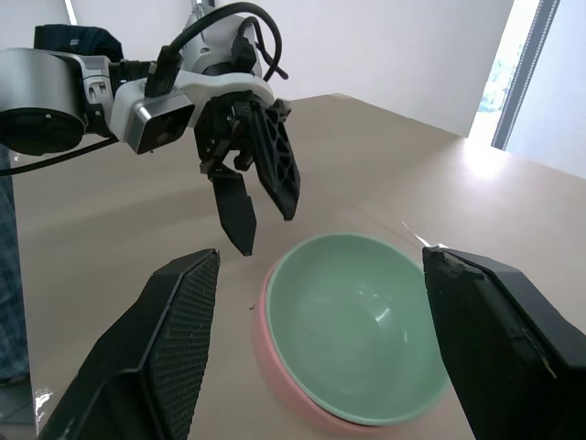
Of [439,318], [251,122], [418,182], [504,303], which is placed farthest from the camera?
[418,182]

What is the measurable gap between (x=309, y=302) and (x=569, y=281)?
0.31 metres

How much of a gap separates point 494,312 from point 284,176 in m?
0.18

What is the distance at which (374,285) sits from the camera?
0.29 m

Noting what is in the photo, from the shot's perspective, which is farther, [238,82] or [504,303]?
[238,82]

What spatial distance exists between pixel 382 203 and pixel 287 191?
0.30m

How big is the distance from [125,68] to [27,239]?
0.26 m

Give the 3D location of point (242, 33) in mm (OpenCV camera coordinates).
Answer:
(-33, -136, 261)

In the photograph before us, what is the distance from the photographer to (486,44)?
0.85m

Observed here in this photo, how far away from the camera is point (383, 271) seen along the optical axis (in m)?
0.29

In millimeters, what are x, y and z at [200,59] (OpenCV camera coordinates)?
(-63, -116, 259)

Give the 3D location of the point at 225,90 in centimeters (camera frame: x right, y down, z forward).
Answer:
(-4.3, -8.9, 24.6)

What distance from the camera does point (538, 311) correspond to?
6.4cm

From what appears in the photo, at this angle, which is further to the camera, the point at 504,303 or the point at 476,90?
the point at 476,90

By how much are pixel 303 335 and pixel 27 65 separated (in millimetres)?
283

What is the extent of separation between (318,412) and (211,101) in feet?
0.68

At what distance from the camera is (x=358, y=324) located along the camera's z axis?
276mm

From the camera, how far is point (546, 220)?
0.49 meters

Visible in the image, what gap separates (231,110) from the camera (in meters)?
0.25

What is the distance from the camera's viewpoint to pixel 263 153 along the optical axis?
23.5 centimetres

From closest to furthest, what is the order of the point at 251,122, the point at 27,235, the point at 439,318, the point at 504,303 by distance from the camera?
the point at 504,303
the point at 439,318
the point at 251,122
the point at 27,235

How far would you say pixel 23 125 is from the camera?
0.26m
